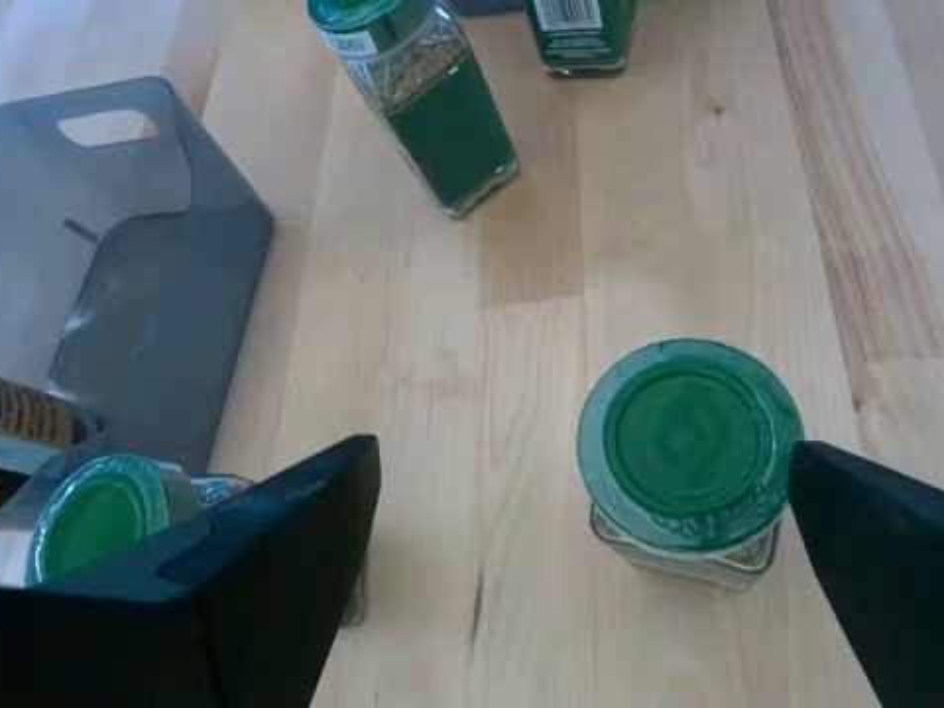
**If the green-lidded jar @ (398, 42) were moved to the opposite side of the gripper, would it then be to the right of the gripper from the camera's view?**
yes

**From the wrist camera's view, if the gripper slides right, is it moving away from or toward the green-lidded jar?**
away from

